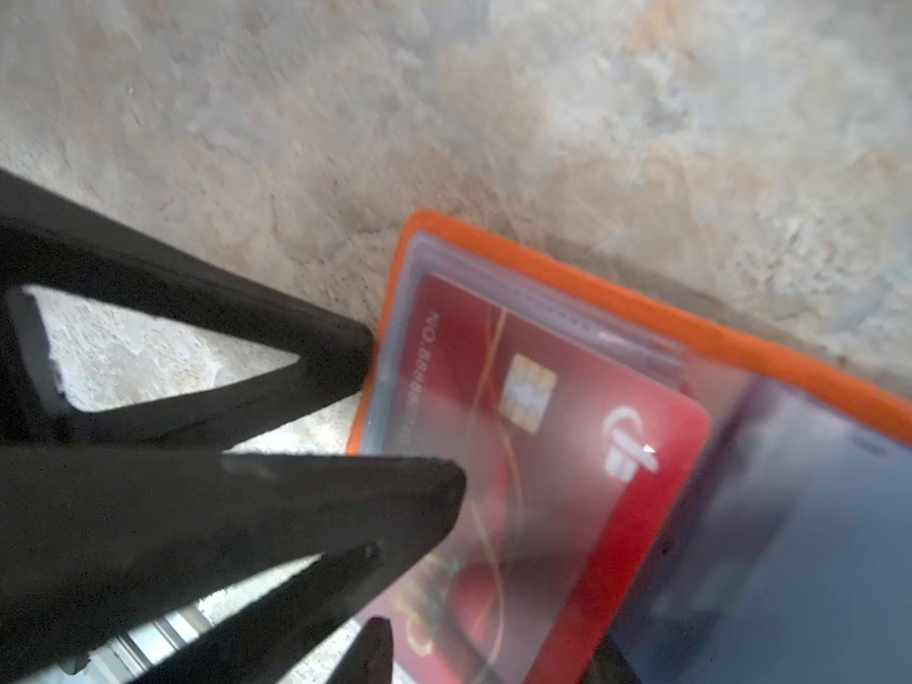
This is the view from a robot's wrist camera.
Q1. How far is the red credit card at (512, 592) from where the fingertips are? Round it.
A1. That's about 2 centimeters.

